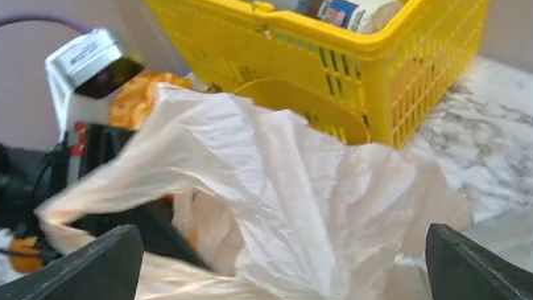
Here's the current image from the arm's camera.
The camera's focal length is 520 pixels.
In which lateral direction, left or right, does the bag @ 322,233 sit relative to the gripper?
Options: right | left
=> right
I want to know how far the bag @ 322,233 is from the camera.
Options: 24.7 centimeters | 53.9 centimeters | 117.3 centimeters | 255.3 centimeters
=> 24.7 centimeters
